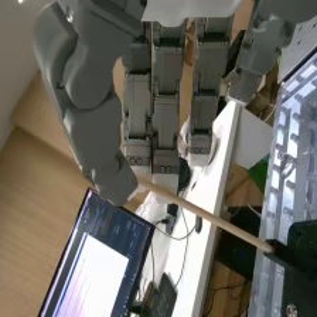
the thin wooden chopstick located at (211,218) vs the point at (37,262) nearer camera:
The thin wooden chopstick located at (211,218).
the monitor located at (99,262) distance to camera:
0.80m.
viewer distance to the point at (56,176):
2.44m.
